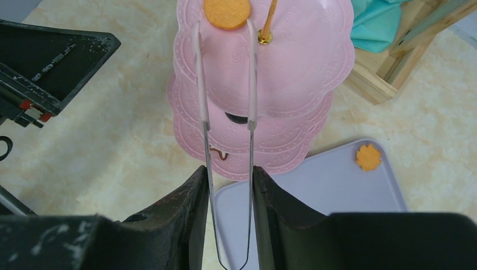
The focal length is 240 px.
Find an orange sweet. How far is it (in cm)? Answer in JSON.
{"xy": [368, 154], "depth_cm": 40.1}
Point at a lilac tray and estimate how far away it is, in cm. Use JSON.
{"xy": [328, 183], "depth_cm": 40.9}
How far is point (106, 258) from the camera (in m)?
0.035
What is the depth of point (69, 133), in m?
0.403
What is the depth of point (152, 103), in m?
0.413
